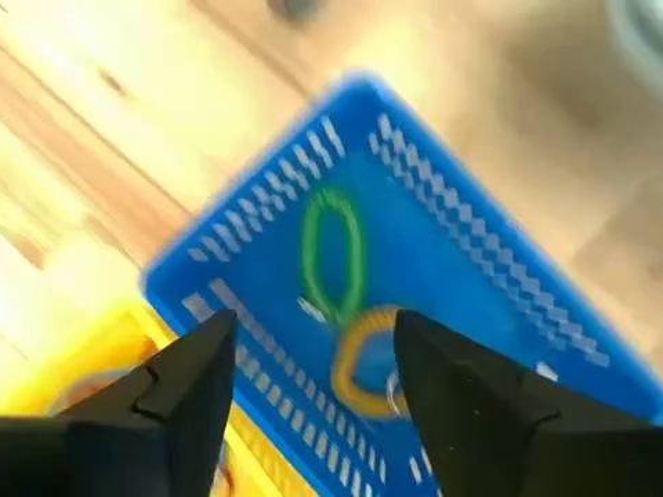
Along the viewing direction, how far away is the blue basket at (481, 236)? Reply in plain English.

About 164 mm.

Verify: TCP axis passes within 26 mm of the blue basket at (481, 236). Write 1 for yes and 0 for no.

0

